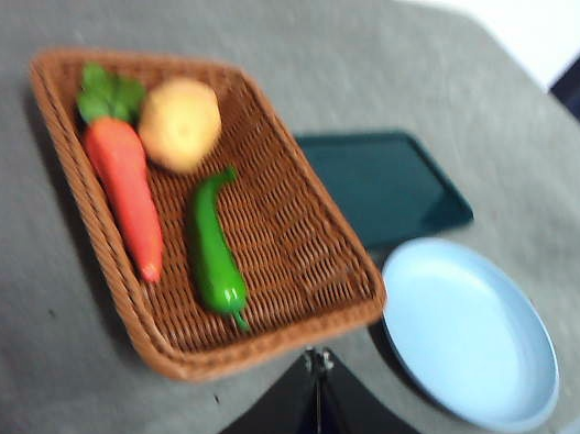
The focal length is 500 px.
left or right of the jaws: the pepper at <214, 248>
left
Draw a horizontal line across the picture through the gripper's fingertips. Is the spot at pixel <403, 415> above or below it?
below
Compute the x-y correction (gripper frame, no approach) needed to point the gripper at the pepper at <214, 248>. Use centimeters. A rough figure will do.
left 8 centimeters / down 5 centimeters
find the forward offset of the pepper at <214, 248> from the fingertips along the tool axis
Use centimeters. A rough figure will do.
~23 centimeters
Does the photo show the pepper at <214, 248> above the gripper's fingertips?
yes
